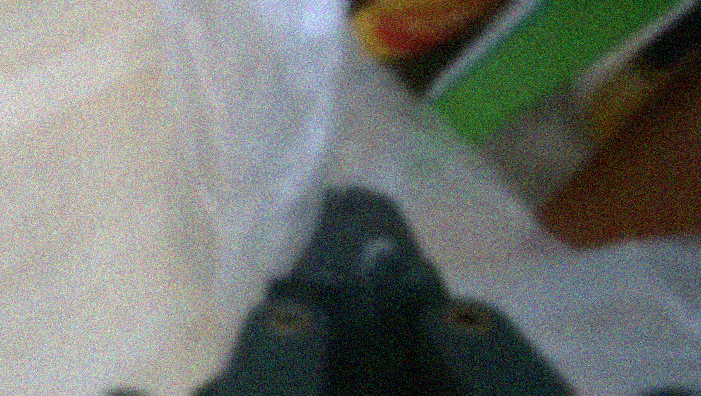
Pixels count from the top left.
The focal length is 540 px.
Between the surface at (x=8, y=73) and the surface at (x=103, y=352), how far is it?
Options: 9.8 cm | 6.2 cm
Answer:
9.8 cm
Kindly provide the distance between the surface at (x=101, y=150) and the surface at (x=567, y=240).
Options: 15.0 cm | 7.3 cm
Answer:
15.0 cm
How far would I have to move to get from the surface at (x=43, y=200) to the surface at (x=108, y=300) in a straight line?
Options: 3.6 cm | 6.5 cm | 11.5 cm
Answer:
3.6 cm
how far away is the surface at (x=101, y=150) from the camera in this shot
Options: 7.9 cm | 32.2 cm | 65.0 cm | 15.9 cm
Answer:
15.9 cm
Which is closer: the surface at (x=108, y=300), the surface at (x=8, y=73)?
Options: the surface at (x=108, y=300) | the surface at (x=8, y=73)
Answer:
the surface at (x=108, y=300)
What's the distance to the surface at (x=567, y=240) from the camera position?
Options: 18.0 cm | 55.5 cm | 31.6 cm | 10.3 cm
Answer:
18.0 cm
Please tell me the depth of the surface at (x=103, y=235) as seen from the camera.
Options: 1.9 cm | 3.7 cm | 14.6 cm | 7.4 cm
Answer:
14.6 cm
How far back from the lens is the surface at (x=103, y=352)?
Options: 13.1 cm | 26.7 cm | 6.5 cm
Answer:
13.1 cm
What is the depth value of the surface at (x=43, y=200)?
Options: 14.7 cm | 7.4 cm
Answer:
14.7 cm
